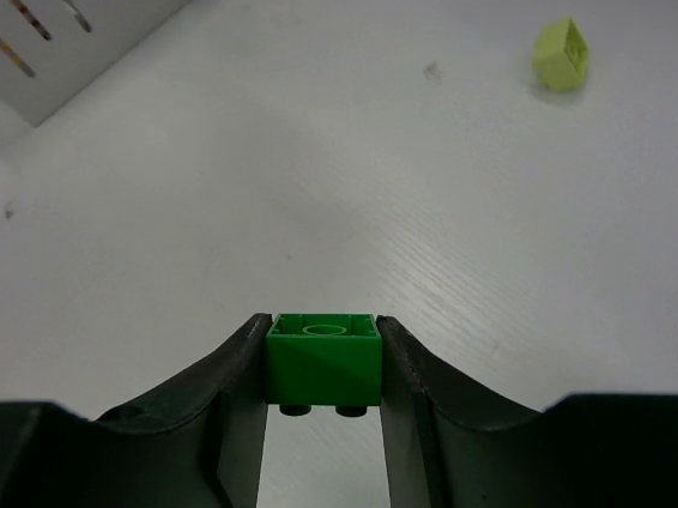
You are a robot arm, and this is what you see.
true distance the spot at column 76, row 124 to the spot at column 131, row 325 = 8.3 inches
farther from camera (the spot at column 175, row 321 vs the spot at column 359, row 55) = the spot at column 359, row 55
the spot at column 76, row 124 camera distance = 16.0 inches
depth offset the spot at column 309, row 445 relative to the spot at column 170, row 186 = -3.9 inches
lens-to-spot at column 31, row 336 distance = 12.6 inches
